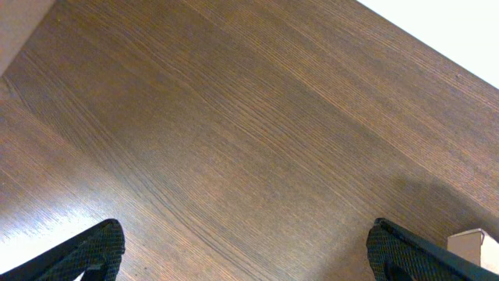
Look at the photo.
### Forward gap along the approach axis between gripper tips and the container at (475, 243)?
156 millimeters

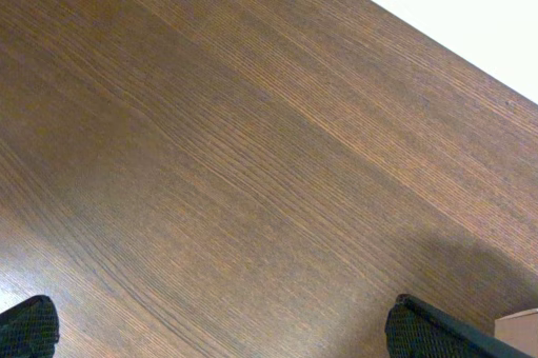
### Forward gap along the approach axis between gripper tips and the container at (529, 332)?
156 millimeters

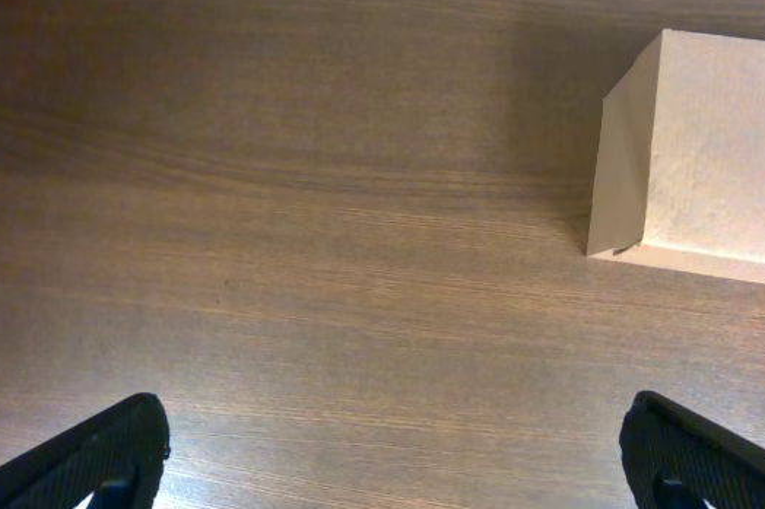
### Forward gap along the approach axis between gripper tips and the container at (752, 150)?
201 millimeters

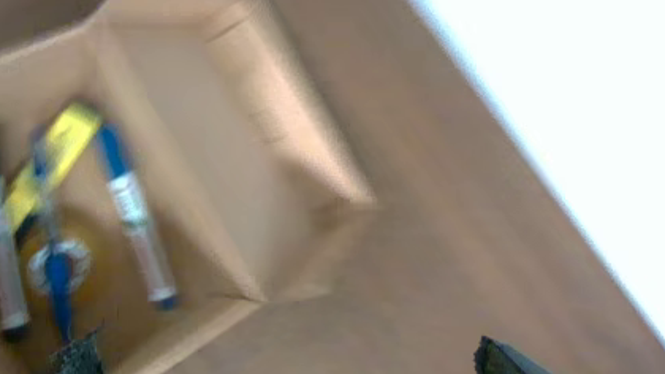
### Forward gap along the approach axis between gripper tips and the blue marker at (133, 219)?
259 millimeters

